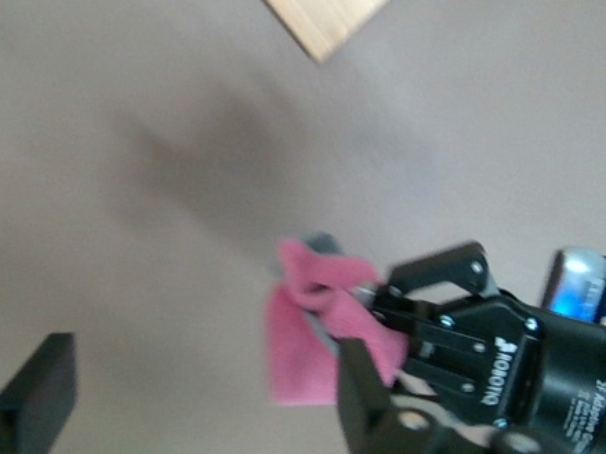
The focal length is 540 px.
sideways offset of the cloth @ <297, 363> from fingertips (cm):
right 4
